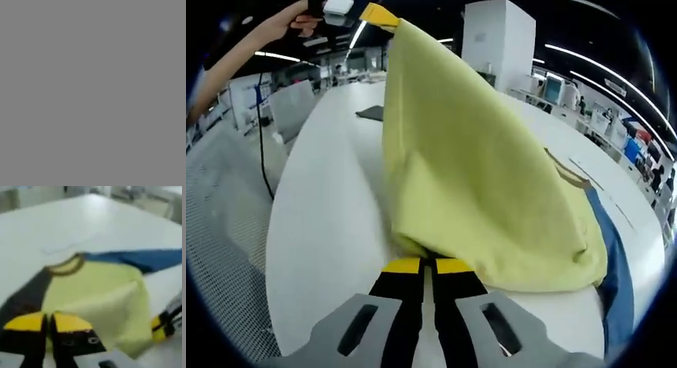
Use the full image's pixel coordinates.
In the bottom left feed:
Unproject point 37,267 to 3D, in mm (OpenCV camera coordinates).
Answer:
(-161, -27, 463)

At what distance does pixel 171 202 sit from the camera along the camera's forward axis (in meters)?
1.991

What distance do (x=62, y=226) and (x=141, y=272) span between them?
426mm

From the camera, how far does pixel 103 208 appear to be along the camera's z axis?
36.77 inches

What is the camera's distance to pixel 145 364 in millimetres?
266

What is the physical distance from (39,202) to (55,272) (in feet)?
7.122

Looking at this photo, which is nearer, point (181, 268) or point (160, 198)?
point (181, 268)

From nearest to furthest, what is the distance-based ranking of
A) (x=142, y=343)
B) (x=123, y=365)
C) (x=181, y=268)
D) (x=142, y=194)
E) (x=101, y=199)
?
(x=123, y=365)
(x=142, y=343)
(x=181, y=268)
(x=101, y=199)
(x=142, y=194)

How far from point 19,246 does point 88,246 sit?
0.259 m

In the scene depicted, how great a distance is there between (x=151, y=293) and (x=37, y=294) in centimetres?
29.9

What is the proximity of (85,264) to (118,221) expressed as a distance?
41.5 centimetres

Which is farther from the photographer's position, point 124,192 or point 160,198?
point 160,198

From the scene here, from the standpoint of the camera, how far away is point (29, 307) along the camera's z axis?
0.345m

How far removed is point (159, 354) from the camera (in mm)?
280

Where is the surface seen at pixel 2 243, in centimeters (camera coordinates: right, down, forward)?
(-35.5, -13.2, 56.1)

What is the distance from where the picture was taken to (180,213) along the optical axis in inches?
76.58

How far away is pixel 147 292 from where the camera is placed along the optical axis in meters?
0.402

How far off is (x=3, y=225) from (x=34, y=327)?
78.7 centimetres

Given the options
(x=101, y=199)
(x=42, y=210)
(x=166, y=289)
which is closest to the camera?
(x=166, y=289)

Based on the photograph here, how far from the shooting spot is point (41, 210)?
0.873m

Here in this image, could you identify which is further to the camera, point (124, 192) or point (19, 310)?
point (124, 192)

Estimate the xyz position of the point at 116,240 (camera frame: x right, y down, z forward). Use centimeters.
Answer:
(10.7, -14.0, 62.4)

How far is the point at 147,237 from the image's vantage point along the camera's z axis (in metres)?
0.663
